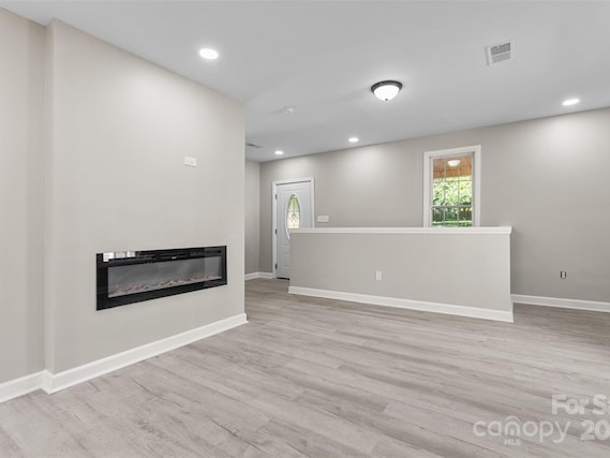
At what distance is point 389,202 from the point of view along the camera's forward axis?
5.71 m

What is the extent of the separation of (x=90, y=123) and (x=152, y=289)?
4.76 feet

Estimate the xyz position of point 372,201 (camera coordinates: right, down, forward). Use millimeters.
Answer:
(1291, -529, 5929)

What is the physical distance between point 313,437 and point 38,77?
3082mm

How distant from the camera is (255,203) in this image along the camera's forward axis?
745 centimetres

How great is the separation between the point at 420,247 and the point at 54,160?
404 centimetres

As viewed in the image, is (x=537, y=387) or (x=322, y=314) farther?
(x=322, y=314)

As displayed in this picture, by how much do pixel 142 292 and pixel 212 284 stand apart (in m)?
0.75

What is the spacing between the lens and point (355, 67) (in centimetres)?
307

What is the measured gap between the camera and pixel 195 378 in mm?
2414

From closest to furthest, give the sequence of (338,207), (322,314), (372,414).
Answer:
1. (372,414)
2. (322,314)
3. (338,207)

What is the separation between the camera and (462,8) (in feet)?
7.21

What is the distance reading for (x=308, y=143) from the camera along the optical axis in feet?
19.3

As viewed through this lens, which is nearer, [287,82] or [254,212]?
[287,82]

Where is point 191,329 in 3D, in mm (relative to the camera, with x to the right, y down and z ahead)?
(-1137, 1016, 3252)

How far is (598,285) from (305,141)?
4.89 metres

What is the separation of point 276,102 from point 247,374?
311 centimetres

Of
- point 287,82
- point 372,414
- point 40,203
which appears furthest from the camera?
point 287,82

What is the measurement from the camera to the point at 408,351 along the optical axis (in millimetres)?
2831

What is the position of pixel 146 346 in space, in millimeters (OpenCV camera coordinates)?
(-1383, 1033, 2846)

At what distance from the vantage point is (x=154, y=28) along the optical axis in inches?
98.6

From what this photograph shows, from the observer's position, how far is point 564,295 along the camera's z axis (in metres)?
4.26

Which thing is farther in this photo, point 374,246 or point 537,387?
point 374,246
